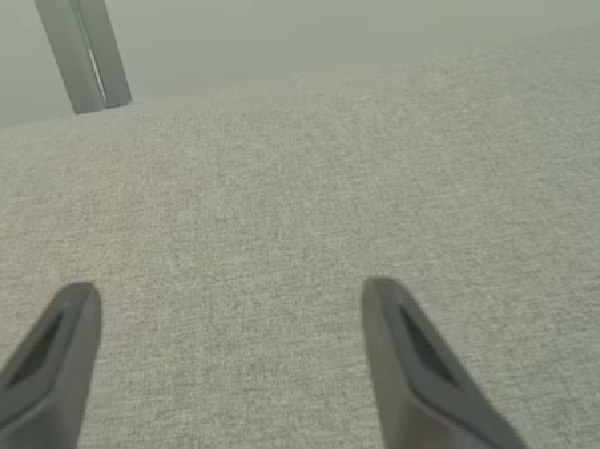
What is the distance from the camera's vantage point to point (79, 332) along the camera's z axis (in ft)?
0.306

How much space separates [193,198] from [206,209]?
1.4 cm

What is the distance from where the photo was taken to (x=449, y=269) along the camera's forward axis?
26.0 cm

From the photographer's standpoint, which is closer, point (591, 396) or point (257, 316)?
point (591, 396)

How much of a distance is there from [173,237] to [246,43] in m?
0.512

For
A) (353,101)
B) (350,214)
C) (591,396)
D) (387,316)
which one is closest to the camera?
(387,316)

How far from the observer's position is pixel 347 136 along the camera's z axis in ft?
1.172

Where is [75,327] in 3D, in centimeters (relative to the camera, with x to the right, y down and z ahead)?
(-3.3, 1.5, 9.3)

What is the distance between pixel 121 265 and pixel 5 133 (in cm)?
22.7

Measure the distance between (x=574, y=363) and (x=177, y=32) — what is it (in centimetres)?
62.3

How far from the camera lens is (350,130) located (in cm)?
36.0

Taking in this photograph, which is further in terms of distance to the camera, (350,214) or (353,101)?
(353,101)

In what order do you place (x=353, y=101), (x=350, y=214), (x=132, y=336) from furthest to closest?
(x=353, y=101) → (x=350, y=214) → (x=132, y=336)

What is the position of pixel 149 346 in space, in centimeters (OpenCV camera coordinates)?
(-5.5, 4.5, 23.6)

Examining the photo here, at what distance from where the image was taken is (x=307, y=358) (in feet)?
0.746

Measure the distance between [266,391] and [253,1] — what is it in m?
0.595

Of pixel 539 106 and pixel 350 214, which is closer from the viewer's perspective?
pixel 350 214

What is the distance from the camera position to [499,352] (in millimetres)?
226

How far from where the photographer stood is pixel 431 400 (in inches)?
3.23

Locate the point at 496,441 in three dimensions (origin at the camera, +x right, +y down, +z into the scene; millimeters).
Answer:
(22, 24, 76)

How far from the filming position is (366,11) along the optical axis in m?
0.747

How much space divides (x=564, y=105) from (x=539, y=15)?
0.455 meters

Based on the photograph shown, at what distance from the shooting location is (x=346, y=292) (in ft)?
0.827
